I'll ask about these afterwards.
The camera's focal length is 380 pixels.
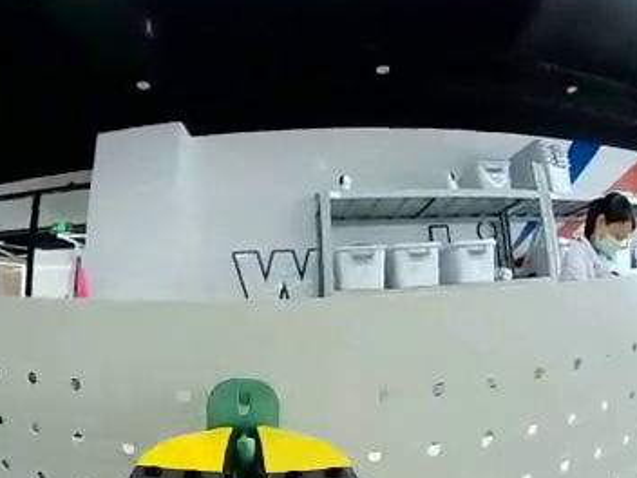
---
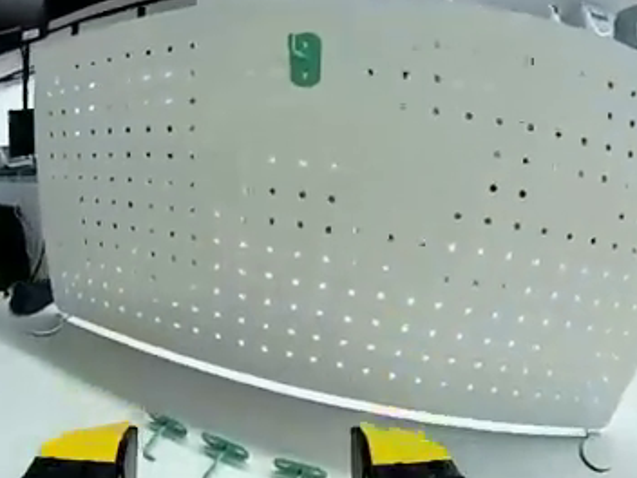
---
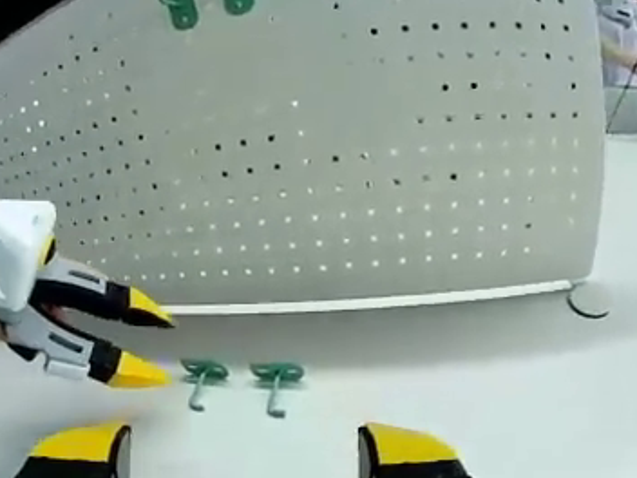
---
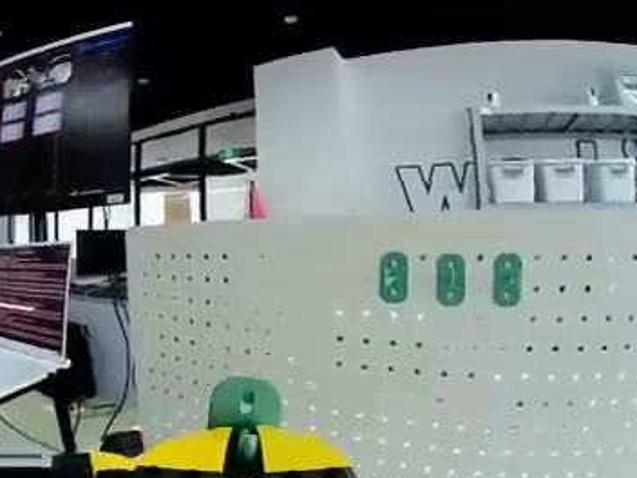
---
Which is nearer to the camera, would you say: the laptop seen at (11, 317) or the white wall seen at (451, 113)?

The laptop

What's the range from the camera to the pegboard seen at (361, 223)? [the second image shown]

0.31 metres

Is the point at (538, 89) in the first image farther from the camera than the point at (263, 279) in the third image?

Yes

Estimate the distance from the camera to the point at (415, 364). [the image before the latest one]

0.30 metres

